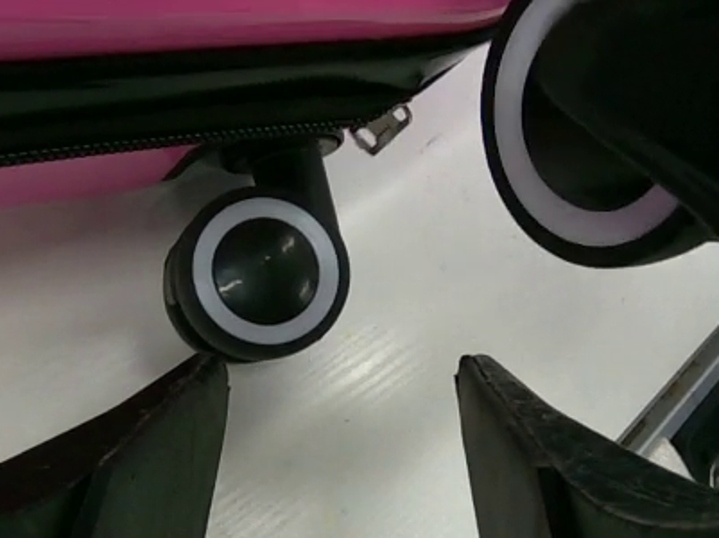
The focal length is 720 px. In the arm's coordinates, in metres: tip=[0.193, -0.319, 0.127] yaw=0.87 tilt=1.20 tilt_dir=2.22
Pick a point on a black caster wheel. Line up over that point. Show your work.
Black caster wheel: at (255, 275)
Where the gripper would land: (171, 410)
Gap right in the image: about 0.013 m
Gap up in the image: about 0.039 m
Image right, in the arm's axes = (cos(yaw), sin(yaw)) = (cos(0.87), sin(0.87)) = (0.645, 0.764)
Image up, in the arm's axes = (-sin(yaw), cos(yaw)) = (-0.764, 0.645)
Move = gap right * image right + gap up * image up = 0.013 * (0.645, 0.764) + 0.039 * (-0.764, 0.645) = (-0.021, 0.035) m
Goal = tip + move = (0.193, -0.319) + (-0.021, 0.035) = (0.172, -0.284) m
Distance to move = sqrt((-0.021)^2 + 0.035^2) = 0.041 m
Already lined up (within 0.02 m)? 0.041 >= 0.02, so no
